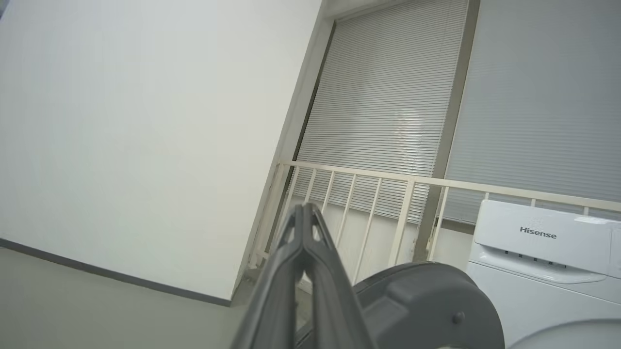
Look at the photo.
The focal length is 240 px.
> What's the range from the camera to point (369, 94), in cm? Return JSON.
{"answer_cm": 147.1}
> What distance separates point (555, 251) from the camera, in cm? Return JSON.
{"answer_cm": 36.8}
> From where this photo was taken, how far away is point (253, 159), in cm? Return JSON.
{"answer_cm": 128.9}
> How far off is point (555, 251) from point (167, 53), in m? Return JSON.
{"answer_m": 1.596}
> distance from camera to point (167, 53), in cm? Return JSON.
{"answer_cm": 121.6}
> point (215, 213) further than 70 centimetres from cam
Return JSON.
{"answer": true}
